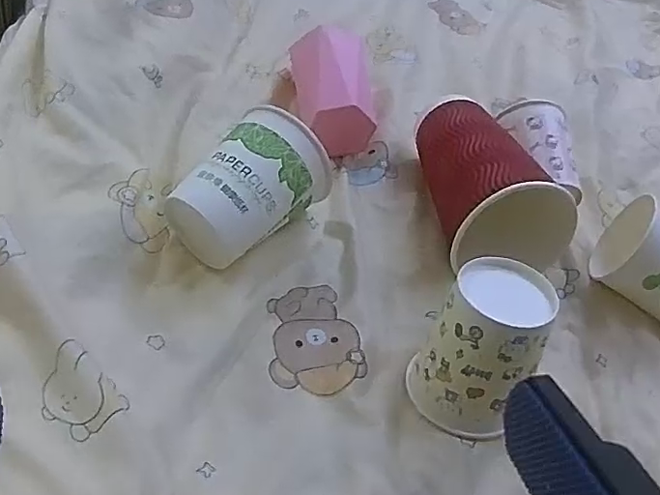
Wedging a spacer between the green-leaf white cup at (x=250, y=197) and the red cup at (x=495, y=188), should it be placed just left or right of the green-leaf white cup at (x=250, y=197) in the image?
right

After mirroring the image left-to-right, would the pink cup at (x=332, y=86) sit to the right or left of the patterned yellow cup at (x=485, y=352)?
right

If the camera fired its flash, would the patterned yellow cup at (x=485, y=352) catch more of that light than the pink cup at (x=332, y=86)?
yes

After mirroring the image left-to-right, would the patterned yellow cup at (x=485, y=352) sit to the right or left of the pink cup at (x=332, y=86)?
left

